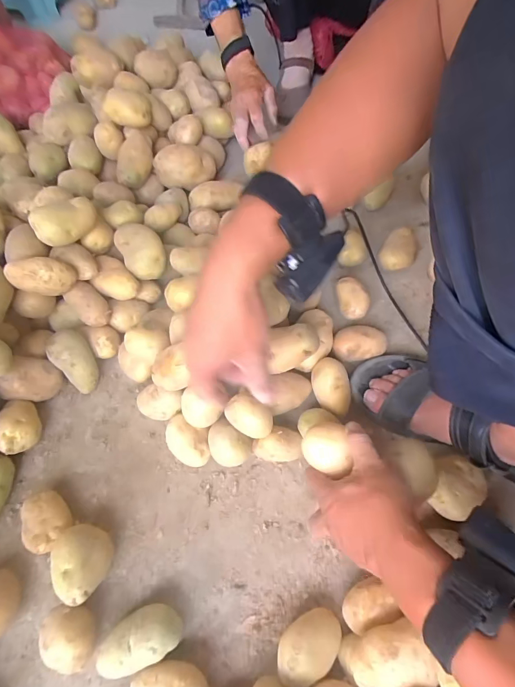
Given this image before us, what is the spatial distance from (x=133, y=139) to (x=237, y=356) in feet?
1.841

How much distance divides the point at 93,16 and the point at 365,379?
4.550ft

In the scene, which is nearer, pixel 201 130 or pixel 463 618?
pixel 463 618

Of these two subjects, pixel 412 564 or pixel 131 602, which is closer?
pixel 412 564

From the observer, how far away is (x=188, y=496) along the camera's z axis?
0.460 metres

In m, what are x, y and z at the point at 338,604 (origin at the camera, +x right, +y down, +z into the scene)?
(0.089, 0.286, 0.399)

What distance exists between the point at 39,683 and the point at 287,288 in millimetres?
478

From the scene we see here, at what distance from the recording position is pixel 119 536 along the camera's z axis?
0.444 meters

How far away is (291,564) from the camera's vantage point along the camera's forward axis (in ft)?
1.372

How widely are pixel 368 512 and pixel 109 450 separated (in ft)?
1.158

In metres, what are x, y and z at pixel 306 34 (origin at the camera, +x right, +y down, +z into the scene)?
(0.107, -0.678, 0.799)

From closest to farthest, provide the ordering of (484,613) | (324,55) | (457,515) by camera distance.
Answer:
(484,613)
(457,515)
(324,55)

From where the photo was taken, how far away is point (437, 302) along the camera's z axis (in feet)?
0.931

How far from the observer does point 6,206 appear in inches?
23.89

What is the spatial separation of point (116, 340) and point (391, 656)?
48.6cm

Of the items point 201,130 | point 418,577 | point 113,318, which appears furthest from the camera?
point 201,130

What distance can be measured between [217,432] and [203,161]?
51.9 cm

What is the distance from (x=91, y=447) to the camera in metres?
0.500

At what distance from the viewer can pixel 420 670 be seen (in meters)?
0.310

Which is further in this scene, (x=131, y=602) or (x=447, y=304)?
(x=131, y=602)

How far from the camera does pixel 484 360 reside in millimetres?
257

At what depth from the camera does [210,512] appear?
45.0 centimetres

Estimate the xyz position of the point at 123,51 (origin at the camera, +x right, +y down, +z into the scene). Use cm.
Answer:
(-27.9, -61.0, 76.0)
